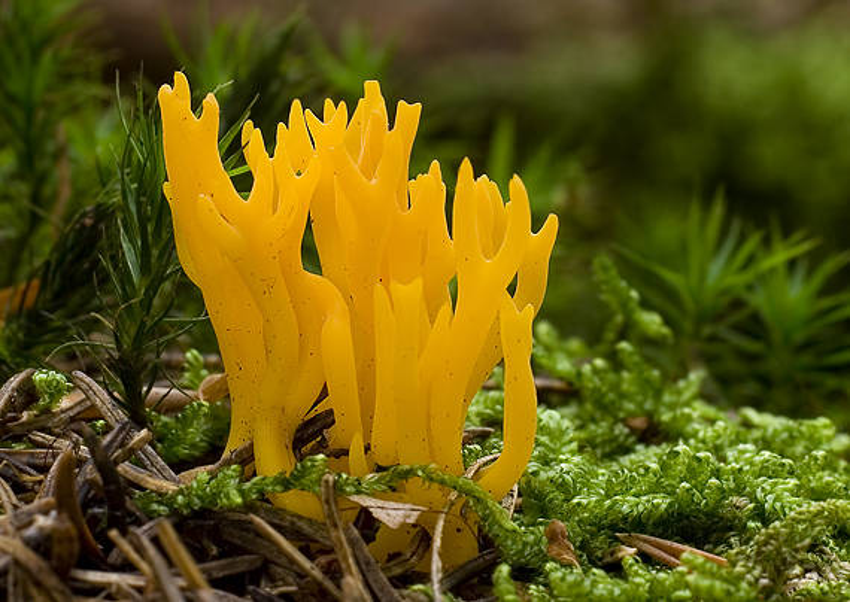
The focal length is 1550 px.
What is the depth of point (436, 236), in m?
0.18
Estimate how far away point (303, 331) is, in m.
0.18
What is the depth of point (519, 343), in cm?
17.2
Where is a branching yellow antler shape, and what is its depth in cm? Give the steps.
Position in the image: (357, 292)
Edge pixels: (178, 73), (518, 476)
Size in the image = sqrt((518 - 178)^2 + (476 - 73)^2) = 527 px
Real size ≈ 6.0 cm
Distance = focal length * real size / size in the image = 1550 * 6.0 / 527 = 17.6 cm
